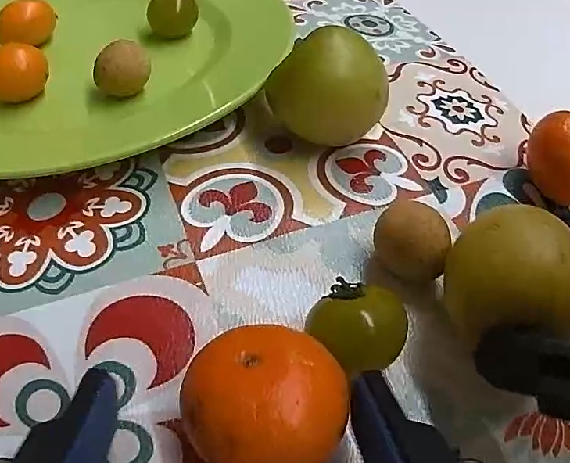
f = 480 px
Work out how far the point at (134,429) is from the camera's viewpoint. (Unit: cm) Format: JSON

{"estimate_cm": 12.5}

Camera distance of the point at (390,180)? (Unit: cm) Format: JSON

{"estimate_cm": 19.5}

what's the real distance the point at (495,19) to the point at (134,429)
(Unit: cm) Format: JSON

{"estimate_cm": 35.9}

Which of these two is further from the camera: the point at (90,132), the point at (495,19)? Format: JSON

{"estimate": "point at (495,19)"}

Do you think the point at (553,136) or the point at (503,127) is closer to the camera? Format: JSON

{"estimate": "point at (553,136)"}

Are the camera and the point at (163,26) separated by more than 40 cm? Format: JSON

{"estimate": false}

